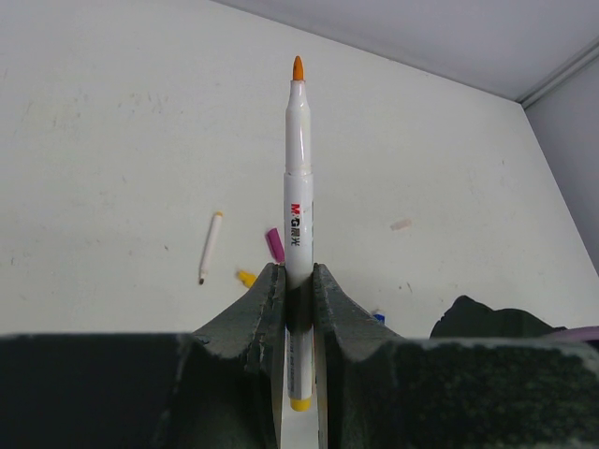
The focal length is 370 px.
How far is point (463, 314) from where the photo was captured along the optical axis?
0.858ft

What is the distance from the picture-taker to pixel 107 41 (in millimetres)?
464

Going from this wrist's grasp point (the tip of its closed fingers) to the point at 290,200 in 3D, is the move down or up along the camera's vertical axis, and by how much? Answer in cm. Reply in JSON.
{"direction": "up", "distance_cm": 2.7}

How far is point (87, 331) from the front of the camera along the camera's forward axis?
32.9 cm

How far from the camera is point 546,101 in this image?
88.0 cm

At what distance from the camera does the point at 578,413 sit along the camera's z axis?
0.030 meters

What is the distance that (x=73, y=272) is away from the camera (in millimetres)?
344

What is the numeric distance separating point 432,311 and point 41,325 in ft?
1.480

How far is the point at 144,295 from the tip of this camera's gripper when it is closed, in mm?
266

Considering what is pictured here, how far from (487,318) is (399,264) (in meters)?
0.265

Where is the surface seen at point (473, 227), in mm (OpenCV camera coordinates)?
(291, -1, 615)

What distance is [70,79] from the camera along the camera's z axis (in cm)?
42.3

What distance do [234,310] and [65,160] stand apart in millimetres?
380

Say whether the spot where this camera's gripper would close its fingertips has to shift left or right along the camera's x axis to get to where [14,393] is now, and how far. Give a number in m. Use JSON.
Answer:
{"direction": "left", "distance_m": 0.024}

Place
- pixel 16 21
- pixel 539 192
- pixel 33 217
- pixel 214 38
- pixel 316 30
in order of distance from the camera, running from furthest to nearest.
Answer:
pixel 539 192
pixel 316 30
pixel 214 38
pixel 16 21
pixel 33 217

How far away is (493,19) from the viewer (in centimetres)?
69.5

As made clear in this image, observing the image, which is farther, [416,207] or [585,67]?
[585,67]

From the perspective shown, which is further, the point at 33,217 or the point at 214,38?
the point at 214,38

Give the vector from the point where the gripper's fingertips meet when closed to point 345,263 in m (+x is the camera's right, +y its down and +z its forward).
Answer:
(0.059, 0.027, 0.328)

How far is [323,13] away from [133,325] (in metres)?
0.587

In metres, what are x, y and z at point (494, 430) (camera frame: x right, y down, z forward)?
(0.015, 0.016, 0.029)

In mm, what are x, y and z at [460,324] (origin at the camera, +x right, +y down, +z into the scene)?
(114, 68, 259)

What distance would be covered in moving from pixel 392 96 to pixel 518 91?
0.429 meters

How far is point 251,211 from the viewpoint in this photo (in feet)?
1.478

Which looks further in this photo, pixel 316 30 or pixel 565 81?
pixel 565 81

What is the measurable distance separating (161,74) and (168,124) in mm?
81

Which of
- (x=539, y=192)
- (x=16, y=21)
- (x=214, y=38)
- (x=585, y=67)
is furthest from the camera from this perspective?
(x=585, y=67)
